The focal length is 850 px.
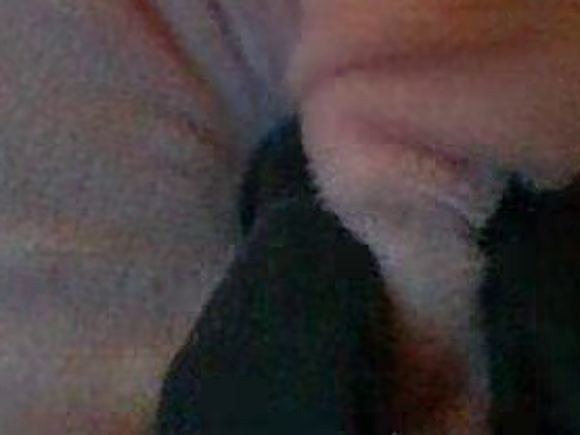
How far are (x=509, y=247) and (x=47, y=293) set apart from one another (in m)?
0.04

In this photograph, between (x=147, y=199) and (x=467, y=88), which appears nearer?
(x=467, y=88)

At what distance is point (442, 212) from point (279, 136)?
0.81 inches

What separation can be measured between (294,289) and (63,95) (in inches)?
1.19

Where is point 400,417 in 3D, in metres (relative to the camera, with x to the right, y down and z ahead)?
(0.010, 0.017, 0.075)

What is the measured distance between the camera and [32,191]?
0.08m

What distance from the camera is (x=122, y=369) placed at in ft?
0.28

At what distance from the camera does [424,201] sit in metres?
0.07

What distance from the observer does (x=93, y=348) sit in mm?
86

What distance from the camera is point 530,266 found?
68 mm

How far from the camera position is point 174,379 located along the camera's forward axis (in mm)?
68

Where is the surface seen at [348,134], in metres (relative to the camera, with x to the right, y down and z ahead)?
(0.005, -0.007, 0.072)

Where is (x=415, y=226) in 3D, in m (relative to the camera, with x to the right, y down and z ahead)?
(0.010, 0.001, 0.069)

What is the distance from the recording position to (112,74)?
8.2cm

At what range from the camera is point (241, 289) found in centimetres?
6.9

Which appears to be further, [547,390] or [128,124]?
[128,124]

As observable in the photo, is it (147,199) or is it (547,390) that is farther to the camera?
(147,199)

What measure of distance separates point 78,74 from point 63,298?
2.2 centimetres

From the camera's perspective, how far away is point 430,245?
0.07m
